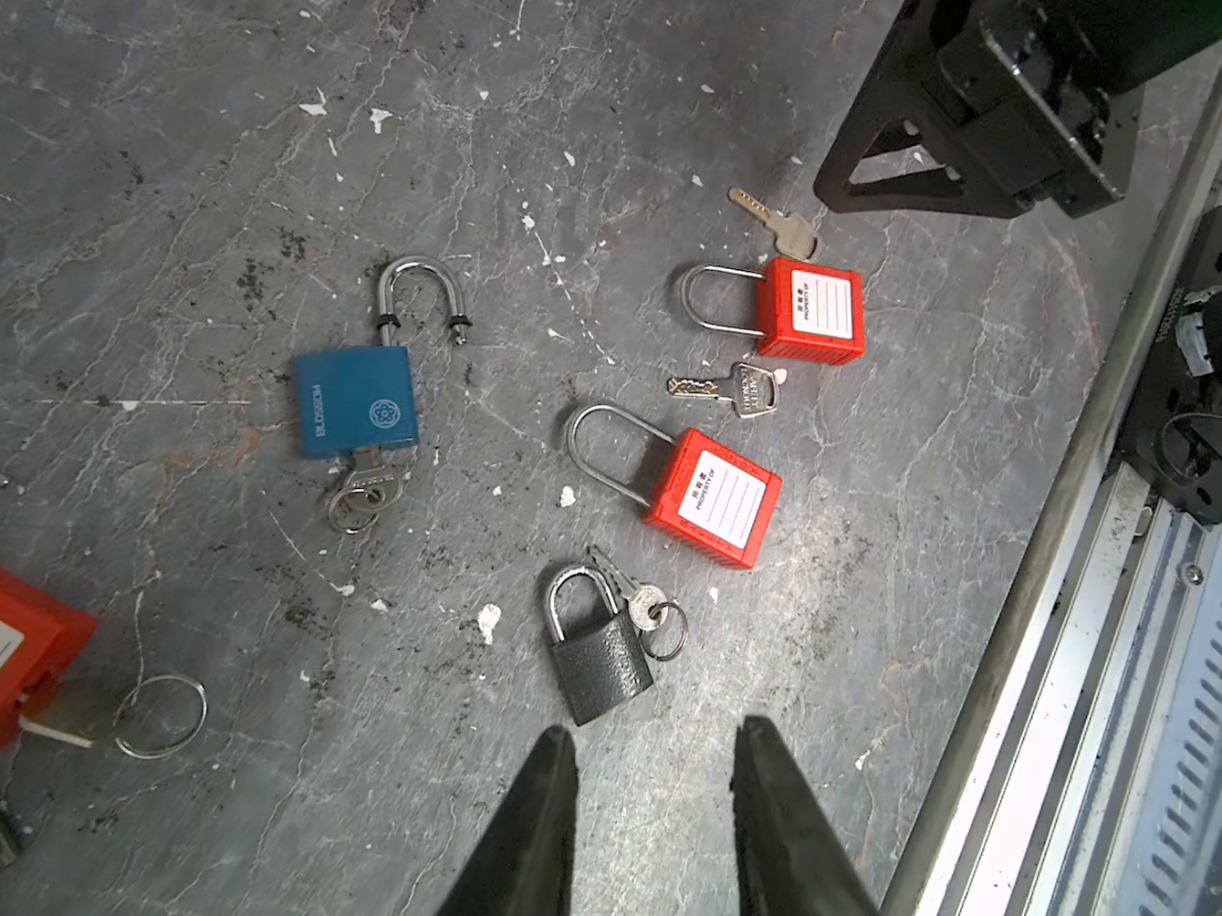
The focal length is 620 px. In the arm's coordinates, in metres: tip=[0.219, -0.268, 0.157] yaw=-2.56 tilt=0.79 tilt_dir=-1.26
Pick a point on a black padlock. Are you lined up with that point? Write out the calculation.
Black padlock: at (597, 655)
Spot straight below the gripper: (546, 676)
Error right in the image ≈ 0.017 m
Error up in the image ≈ 0.007 m
Image right, in the arm's axes = (cos(yaw), sin(yaw)) = (cos(-2.56), sin(-2.56)) = (-0.836, -0.549)
Image up, in the arm's axes = (-sin(yaw), cos(yaw)) = (0.549, -0.836)
Move = error right × image right + error up × image up = 0.017 × (-0.836, -0.549) + 0.007 × (0.549, -0.836) = (-0.010, -0.015) m
Target = tip + move = (0.219, -0.268) + (-0.010, -0.015) = (0.209, -0.283) m
Length of the move = √((-0.010)² + (-0.015)²) = 0.018 m
Lined up (within 0.02 m)? 0.018 < 0.02, so yes
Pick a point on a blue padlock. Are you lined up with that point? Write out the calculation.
Blue padlock: at (355, 400)
Spot straight below the gripper: (546, 676)
Error right in the image ≈ -0.073 m
Error up in the image ≈ 0.089 m
Image right, in the arm's axes = (cos(yaw), sin(yaw)) = (cos(-2.56), sin(-2.56)) = (-0.836, -0.549)
Image up, in the arm's axes = (-sin(yaw), cos(yaw)) = (0.549, -0.836)
Move = error right × image right + error up × image up = -0.073 × (-0.836, -0.549) + 0.089 × (0.549, -0.836) = (0.110, -0.034) m
Target = tip + move = (0.219, -0.268) + (0.110, -0.034) = (0.329, -0.302) m
Length of the move = √(0.110² + (-0.034)²) = 0.115 m
Lined up (within 0.02 m)? 0.115 ≥ 0.02, so no
